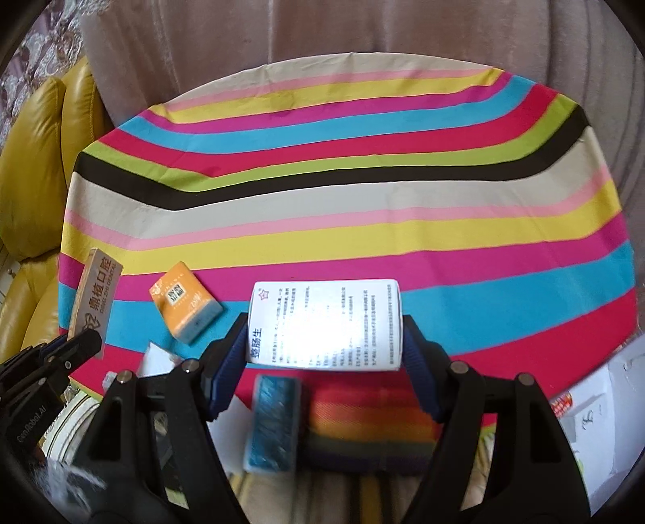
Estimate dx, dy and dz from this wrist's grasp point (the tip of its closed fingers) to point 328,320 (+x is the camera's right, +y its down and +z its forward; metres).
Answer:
(0.000, -0.009, -0.033)

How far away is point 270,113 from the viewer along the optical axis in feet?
1.503

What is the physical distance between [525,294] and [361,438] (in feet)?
0.653

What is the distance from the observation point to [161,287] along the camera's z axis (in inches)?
8.09

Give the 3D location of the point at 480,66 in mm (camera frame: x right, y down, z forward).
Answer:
(356, -428, 368)

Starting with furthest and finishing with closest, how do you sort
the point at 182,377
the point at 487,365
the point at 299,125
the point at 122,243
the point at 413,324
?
the point at 299,125 > the point at 122,243 > the point at 487,365 > the point at 413,324 > the point at 182,377

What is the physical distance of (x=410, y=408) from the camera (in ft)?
0.380

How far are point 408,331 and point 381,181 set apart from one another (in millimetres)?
262

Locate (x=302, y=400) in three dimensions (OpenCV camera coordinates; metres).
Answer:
(-0.015, 0.093, 0.134)

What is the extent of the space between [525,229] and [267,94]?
1.720 feet

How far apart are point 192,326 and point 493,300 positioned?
10.58 inches

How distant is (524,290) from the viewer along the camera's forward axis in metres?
0.185

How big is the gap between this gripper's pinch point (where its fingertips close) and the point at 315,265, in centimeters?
11.4

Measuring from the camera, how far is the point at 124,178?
11.86 inches

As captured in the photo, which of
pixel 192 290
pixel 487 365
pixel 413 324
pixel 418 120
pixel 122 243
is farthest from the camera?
pixel 418 120

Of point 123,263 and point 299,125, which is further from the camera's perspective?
point 299,125

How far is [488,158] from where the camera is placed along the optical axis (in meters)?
0.332

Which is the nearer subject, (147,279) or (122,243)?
(147,279)

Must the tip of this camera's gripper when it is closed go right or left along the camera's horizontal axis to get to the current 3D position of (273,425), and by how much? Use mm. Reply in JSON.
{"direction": "left", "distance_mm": 32}

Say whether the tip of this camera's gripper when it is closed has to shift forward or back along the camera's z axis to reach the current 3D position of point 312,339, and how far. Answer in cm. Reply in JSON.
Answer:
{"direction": "back", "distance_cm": 3.5}

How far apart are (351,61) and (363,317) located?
533 millimetres

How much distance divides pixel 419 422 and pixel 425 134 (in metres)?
0.438

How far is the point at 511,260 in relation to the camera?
0.210m

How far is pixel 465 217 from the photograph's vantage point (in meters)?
0.257

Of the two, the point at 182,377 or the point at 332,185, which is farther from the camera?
the point at 332,185

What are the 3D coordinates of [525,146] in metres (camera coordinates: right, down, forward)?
(0.347, -0.182, 0.298)

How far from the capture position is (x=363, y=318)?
9.5 centimetres
